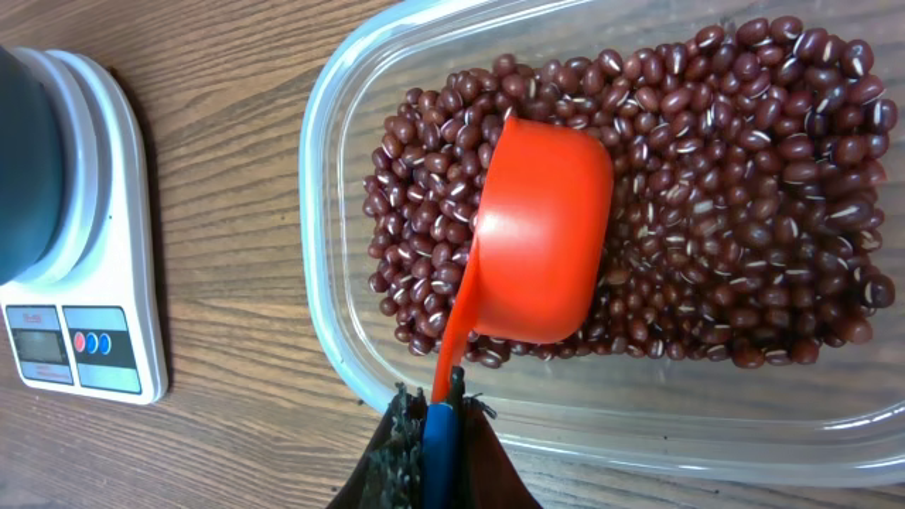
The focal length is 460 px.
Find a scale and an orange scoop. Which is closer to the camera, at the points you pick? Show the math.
Scale: at (79, 301), depth ≈ 28.3 cm
Orange scoop: at (529, 280), depth ≈ 10.7 cm
Comparison: 10.7 < 28.3
Closer: orange scoop
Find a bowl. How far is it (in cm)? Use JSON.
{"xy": [789, 424], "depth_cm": 14.9}
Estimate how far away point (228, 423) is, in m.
0.263
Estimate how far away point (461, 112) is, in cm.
13.6
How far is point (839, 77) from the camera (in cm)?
10.6
